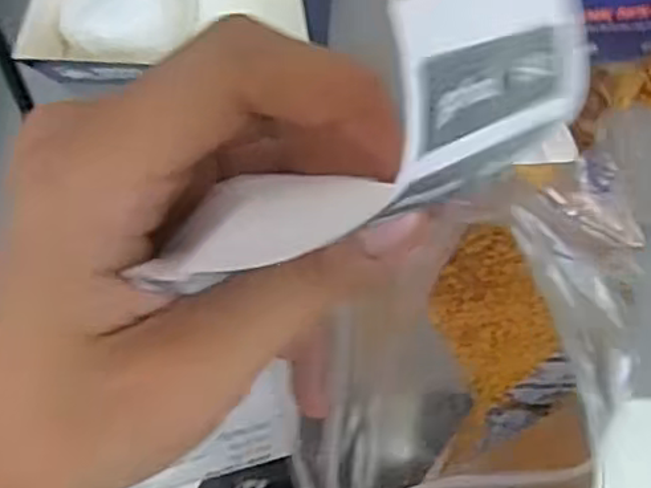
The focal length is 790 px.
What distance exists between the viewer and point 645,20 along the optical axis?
0.37 metres

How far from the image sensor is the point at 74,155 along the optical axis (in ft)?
0.48

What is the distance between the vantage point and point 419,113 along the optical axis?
0.10 metres

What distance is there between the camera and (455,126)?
0.10 meters

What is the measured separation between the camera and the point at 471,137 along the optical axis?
0.11m

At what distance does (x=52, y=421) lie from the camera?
0.17 meters
